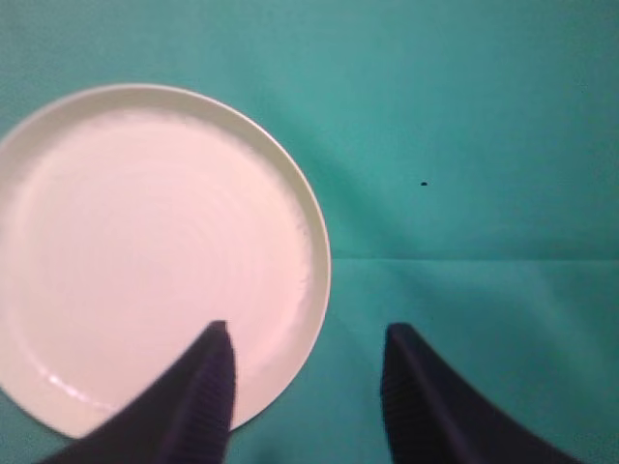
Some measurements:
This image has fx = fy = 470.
[request] How far does the surface at column 517, row 240 lie from the point of view of this shot?
A) 12.6 in
B) 19.4 in
C) 8.2 in
[reply] A
[request] Report the point-to-point distance between the surface at column 115, row 132 and the surface at column 596, row 31.
A) 9.0 in
B) 12.7 in
[reply] B
[request] Camera-to-surface at column 515, row 125 range?
A) 1.5 in
B) 6.2 in
C) 12.6 in
D) 3.0 in
[reply] C
[request] Camera-to-surface at column 452, row 308 range?
A) 12.5 in
B) 5.8 in
C) 27.0 in
[reply] A
[request] Camera distance of the surface at column 115, row 132?
A) 11.6 in
B) 4.5 in
C) 7.2 in
[reply] A
[request] Along the viewing direction, how far away is the surface at column 257, row 160?
A) 11.8 in
B) 7.8 in
[reply] A
[request] Tell me how far it is between the surface at column 515, row 125 and the surface at column 452, row 308.
A) 25.6 in
B) 5.1 in
C) 15.0 in
D) 8.8 in
[reply] B
